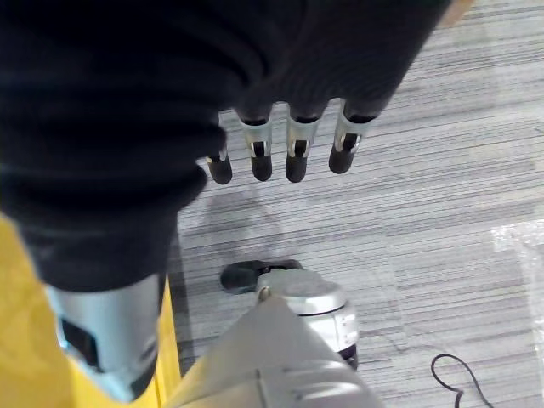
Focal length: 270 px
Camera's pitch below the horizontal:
83°
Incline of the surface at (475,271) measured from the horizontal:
0°
